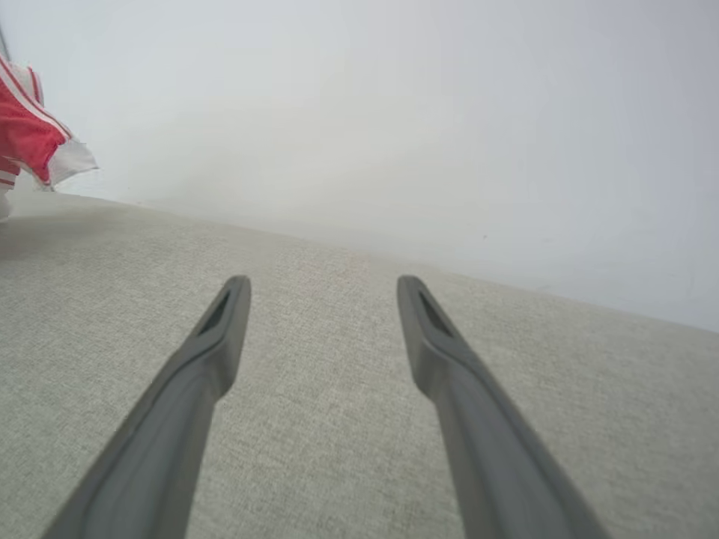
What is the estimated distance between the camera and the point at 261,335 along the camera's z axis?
0.230m

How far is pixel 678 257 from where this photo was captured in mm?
447

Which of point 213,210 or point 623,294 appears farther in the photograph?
point 213,210

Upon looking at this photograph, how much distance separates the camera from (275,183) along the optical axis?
0.574m

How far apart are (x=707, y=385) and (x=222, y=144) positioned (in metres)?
0.616

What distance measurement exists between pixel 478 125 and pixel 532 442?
1.471ft

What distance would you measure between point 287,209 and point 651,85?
0.466 metres

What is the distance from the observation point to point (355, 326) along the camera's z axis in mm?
250

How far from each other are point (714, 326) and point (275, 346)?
1.766 ft

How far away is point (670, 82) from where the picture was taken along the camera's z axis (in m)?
0.378

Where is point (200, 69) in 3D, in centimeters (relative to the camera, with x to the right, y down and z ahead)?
(-24.1, -30.5, 52.5)

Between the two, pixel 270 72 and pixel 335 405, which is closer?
pixel 335 405

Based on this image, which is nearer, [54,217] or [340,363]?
[340,363]

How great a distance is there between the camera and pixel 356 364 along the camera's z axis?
217 mm

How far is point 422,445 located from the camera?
0.577 ft

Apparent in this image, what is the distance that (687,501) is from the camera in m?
0.167

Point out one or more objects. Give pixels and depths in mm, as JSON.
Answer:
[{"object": "pale wall", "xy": [365, 113], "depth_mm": 482}]

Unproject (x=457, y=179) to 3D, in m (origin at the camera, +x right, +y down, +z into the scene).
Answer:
(0.126, -0.116, 0.484)
